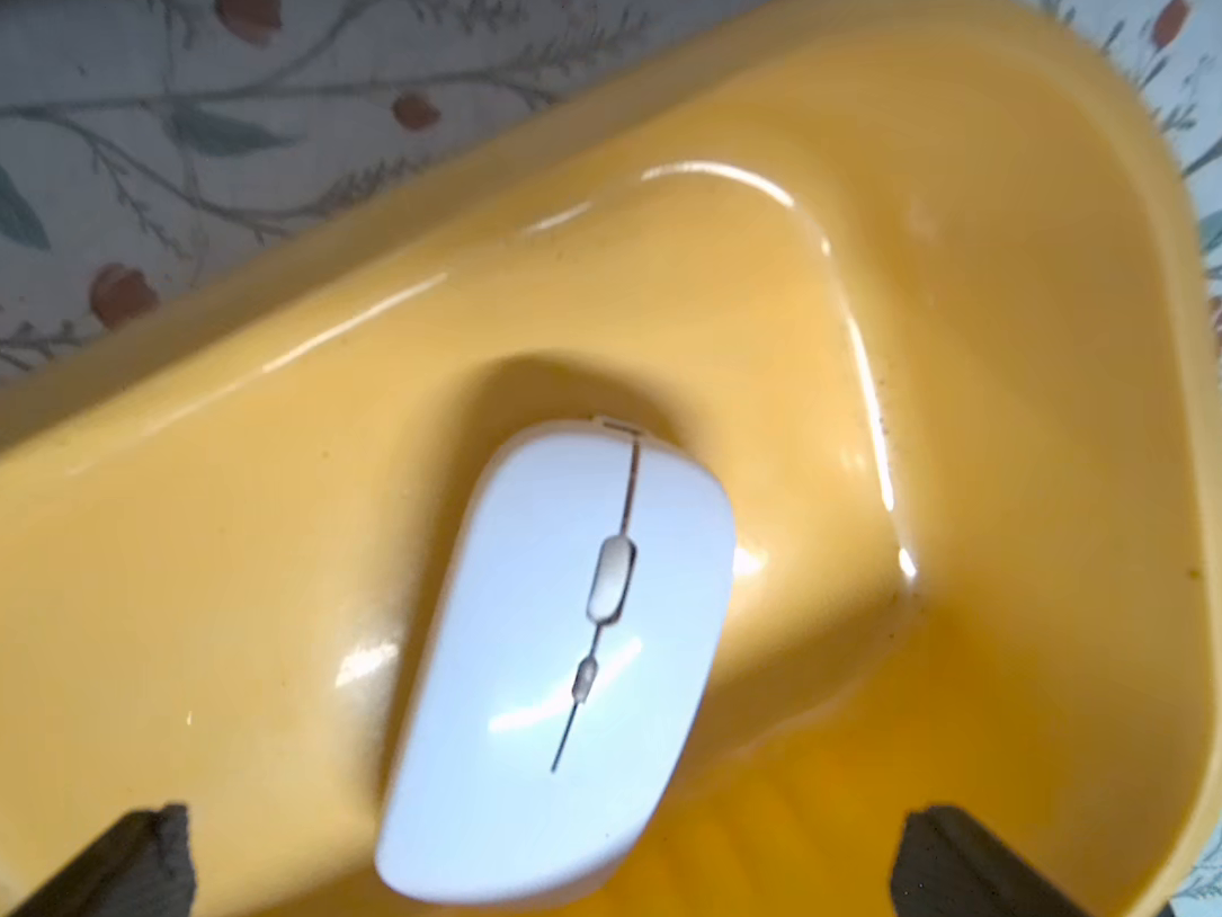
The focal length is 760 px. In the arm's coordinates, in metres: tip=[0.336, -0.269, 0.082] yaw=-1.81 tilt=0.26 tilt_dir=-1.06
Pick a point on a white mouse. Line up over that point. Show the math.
White mouse: at (581, 612)
Spot straight below the gripper: (484, 644)
Error right in the picture ≈ 0.017 m
Error up in the picture ≈ 0.005 m
Picture right, in the arm's axes = (cos(yaw), sin(yaw)) = (cos(-1.81), sin(-1.81)) = (-0.237, -0.972)
Picture up, in the arm's axes = (-sin(yaw), cos(yaw)) = (0.972, -0.237)
Move = error right * picture right + error up * picture up = 0.017 * (-0.237, -0.972) + 0.005 * (0.972, -0.237) = (0.001, -0.018) m
Target = tip + move = (0.336, -0.269) + (0.001, -0.018) = (0.337, -0.287) m
Distance to move = sqrt(0.001^2 + (-0.018)^2) = 0.018 m
Lined up before the move (within 0.02 m)? 0.018 < 0.02, so yes
